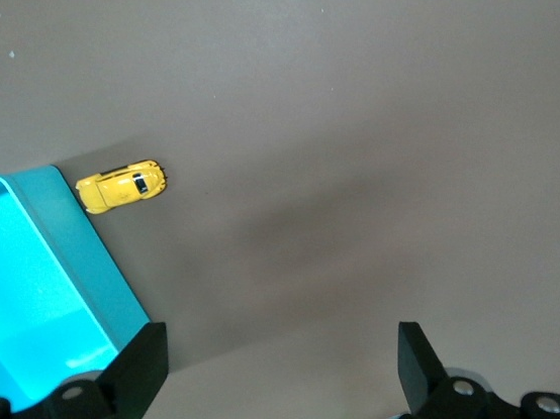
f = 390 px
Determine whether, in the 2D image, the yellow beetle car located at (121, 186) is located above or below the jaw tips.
Above.
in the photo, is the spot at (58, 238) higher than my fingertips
Yes.
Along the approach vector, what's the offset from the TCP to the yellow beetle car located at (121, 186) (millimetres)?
313 mm.
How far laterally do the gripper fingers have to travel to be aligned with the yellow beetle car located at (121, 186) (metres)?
0.217 m to the left.
